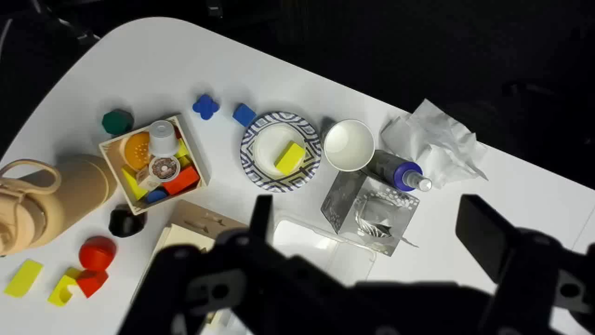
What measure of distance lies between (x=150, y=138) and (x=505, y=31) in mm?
1485

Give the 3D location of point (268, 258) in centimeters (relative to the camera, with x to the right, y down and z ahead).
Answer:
(-0.9, 2.7, 10.1)

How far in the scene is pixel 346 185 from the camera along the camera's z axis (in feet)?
2.026

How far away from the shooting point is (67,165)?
533 millimetres

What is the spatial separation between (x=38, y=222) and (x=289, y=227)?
0.415m

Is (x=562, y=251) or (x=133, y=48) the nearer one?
(x=562, y=251)

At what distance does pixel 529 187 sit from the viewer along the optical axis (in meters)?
0.777

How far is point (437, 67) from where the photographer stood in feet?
4.589

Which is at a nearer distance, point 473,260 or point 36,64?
point 473,260

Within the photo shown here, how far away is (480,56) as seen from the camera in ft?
4.645

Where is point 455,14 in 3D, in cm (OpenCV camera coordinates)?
(62.3, -62.0, 137.1)

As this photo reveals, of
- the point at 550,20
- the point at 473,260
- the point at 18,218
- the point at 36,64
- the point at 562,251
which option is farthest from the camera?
the point at 550,20

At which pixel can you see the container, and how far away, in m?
(304, 237), 0.713 m

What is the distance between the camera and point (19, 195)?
40.7 centimetres

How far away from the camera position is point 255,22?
124.5cm

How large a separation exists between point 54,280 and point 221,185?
357 mm

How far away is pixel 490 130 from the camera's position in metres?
1.484

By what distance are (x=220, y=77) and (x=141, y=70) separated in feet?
0.441
